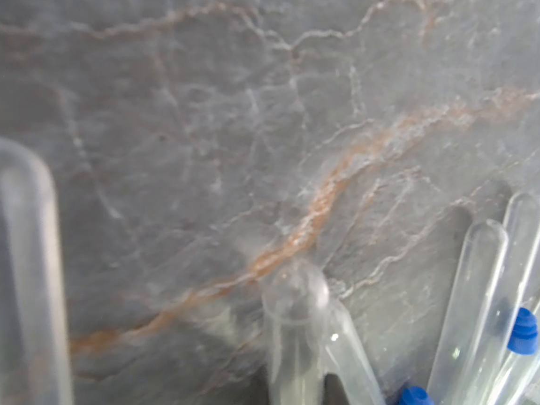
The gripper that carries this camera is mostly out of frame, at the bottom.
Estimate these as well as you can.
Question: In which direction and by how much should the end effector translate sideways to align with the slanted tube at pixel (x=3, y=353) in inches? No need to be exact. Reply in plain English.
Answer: 2 in to the left.

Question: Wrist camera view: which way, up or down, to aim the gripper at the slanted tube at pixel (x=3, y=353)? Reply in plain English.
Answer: That's a move up.

